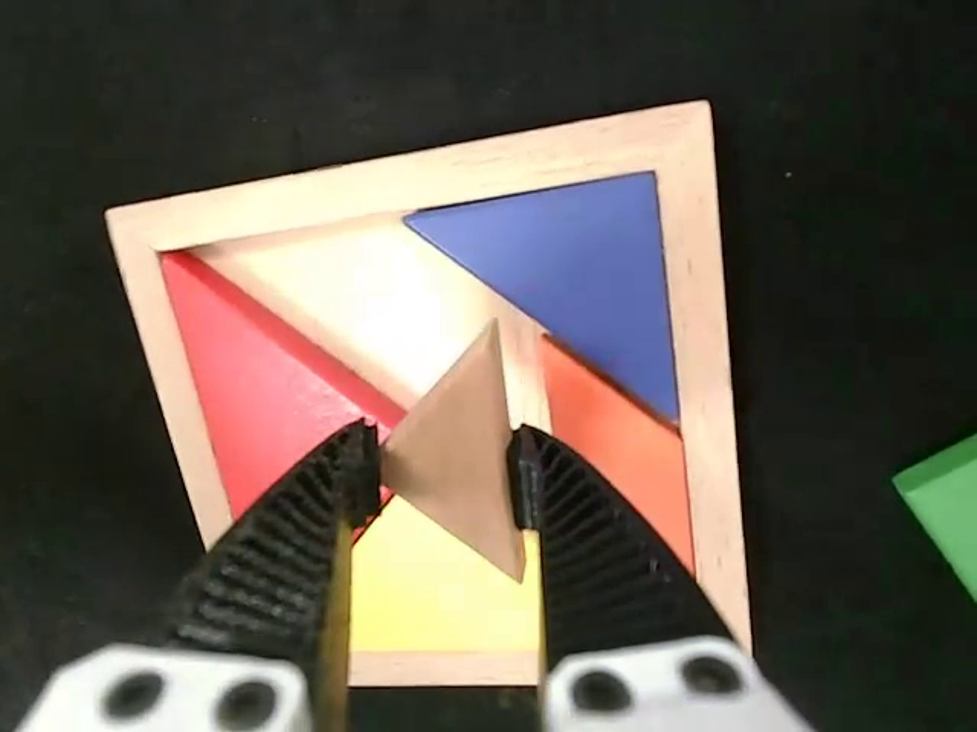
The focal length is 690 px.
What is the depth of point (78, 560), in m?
0.180
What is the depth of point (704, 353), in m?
0.138
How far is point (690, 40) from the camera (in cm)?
12.5
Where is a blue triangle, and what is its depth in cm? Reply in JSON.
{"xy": [582, 252], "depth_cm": 13.6}
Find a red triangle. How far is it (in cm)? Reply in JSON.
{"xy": [260, 366], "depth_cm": 15.5}
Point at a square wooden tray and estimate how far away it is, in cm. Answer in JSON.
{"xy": [695, 304], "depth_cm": 13.6}
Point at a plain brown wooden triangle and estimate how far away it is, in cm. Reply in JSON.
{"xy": [458, 449], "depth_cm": 12.1}
